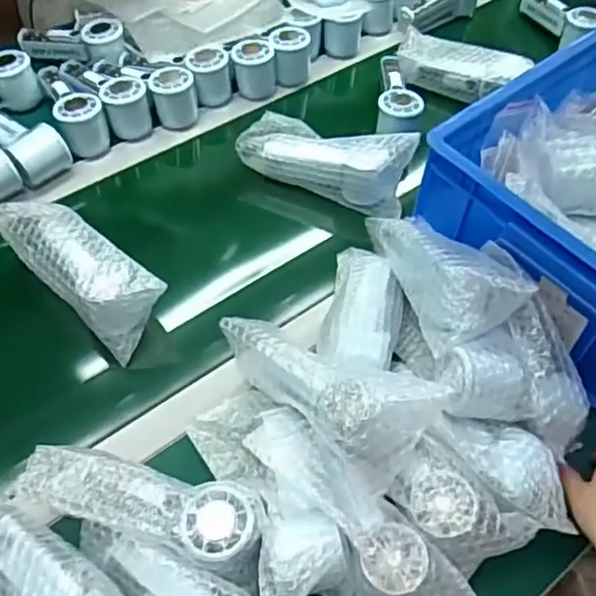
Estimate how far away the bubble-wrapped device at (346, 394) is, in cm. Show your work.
Endpoints: (223, 317), (414, 446)
Actual span ≈ 19.7 cm
Apparent span = √((414 - 223)² + (446 - 317)²) = 230 px
Focal length ≈ 620 px
Depth = focal length × actual span / apparent span = 620 × 19.7 / 230 = 53.1 cm
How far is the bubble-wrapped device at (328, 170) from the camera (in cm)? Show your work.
Endpoints: (235, 147), (405, 171)
Actual span ≈ 21.0 cm
Apparent span = √((405 - 235)² + (171 - 147)²) = 172 px
Depth = focal length × actual span / apparent span = 620 × 21.0 / 172 = 75.7 cm
